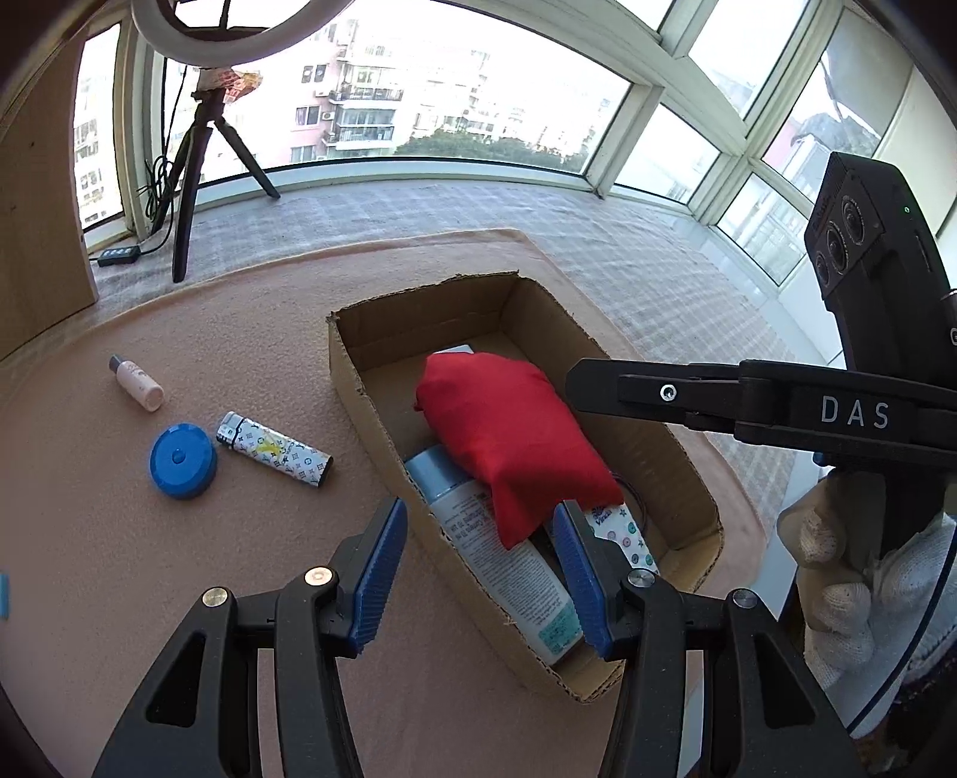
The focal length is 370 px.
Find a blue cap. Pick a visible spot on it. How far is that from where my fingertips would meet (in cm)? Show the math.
Where the fingertips would meet: at (479, 503), depth ≈ 13.1 cm
Blue cap: at (433, 471), depth ≈ 20.6 cm
Ahead = object depth - fingertip depth = 20.6 - 13.1 = 7.5 cm
Right of the fingertips ≈ -2.6 cm
Down from the fingertips ≈ 0.1 cm
Distance = sqrt(ahead^2 + right^2 + down^2) = sqrt(7.5^2 + (-2.6)^2 + 0.1^2) = 7.9 cm
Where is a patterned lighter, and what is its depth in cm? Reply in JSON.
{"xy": [244, 435], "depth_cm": 19.9}
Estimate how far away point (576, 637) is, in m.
0.173
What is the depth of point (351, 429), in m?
0.238
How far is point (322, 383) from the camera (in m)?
0.250
